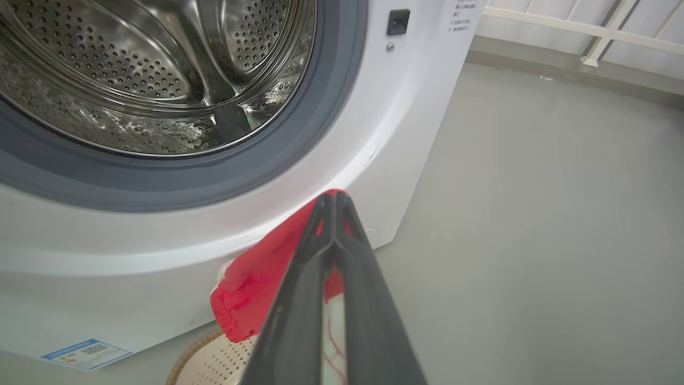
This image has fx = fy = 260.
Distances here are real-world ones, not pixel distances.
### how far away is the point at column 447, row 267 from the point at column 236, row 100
62 cm

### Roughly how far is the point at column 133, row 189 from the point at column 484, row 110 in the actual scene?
roughly 121 cm

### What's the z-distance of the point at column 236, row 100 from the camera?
It's 61 cm away.

